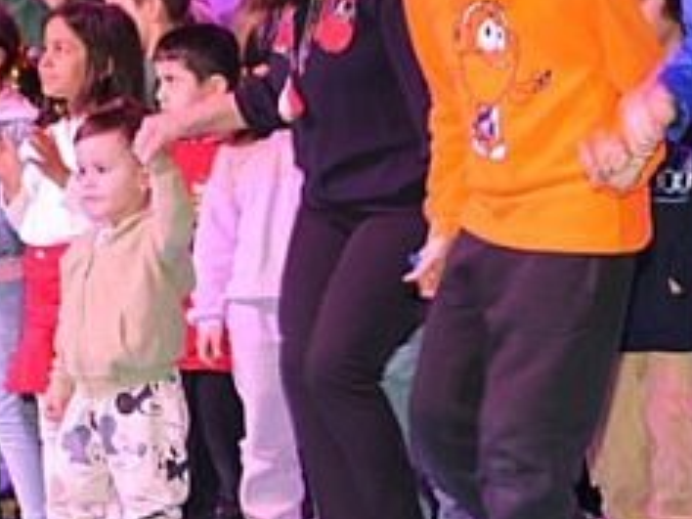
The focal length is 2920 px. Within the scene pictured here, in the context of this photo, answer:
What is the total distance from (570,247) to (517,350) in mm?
179

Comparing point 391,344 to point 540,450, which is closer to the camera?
point 540,450

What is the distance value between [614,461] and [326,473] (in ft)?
2.40

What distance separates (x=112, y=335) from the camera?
234 inches

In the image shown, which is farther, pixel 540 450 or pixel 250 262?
pixel 250 262

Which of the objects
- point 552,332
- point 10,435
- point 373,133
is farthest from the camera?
point 10,435

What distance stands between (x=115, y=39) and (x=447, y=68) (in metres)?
1.64

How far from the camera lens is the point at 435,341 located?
15.4ft

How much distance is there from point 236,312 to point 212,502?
0.64m

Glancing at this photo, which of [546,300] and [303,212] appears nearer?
[546,300]

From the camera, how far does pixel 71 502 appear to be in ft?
19.6

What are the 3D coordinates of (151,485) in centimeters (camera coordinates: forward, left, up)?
(588, 39, -45)

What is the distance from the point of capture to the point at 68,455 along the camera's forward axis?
5986 millimetres

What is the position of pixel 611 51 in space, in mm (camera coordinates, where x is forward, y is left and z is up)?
(4543, -414, 325)

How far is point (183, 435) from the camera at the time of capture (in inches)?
235

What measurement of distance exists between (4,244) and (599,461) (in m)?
1.51

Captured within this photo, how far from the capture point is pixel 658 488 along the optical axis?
19.3ft

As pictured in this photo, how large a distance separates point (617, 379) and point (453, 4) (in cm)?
150

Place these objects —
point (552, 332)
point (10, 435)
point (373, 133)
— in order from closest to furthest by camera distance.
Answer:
point (552, 332), point (373, 133), point (10, 435)

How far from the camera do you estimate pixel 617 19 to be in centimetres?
456

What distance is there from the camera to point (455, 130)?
15.8ft

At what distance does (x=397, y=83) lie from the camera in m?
5.36

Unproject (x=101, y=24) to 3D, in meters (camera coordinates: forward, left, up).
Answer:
(6.22, 0.52, 0.50)
